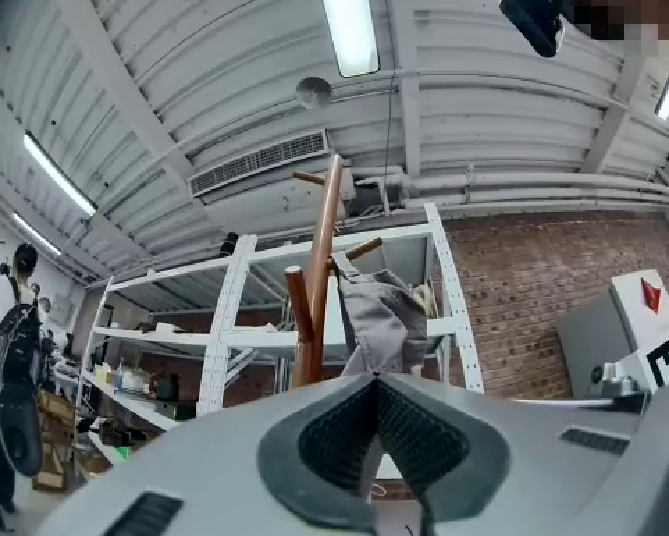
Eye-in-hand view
the surface at (x=552, y=226) distance from viewpoint: 4.1 feet
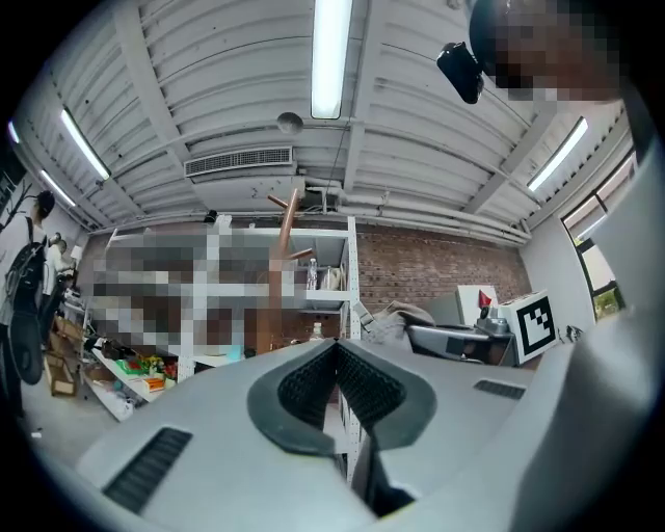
the surface at (x=224, y=174) distance from viewpoint: 4.4 feet
